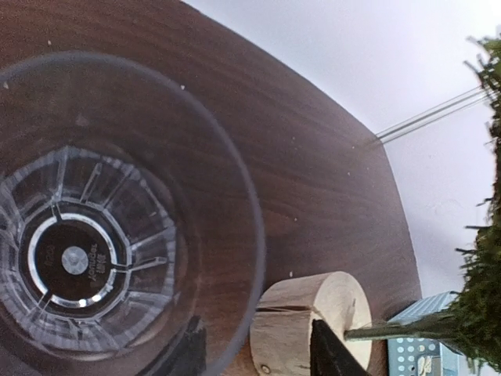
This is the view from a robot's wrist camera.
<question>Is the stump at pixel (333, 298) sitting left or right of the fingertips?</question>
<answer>right</answer>
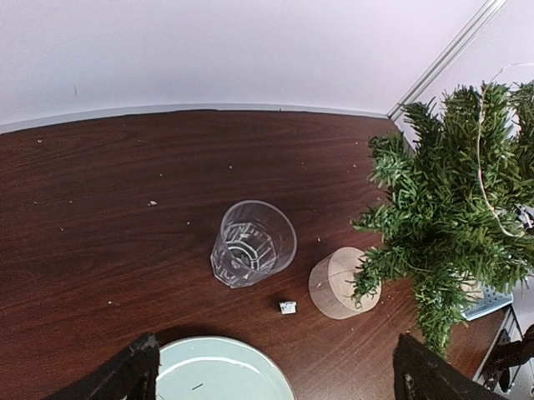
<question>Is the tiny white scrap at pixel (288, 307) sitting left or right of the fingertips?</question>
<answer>right</answer>
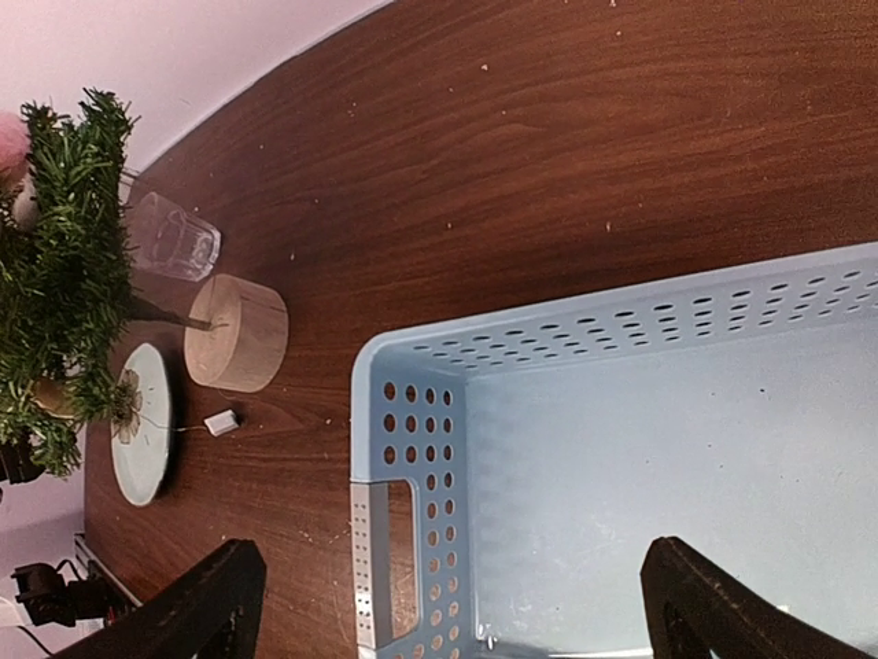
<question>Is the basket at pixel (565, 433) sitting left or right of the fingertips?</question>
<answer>right</answer>
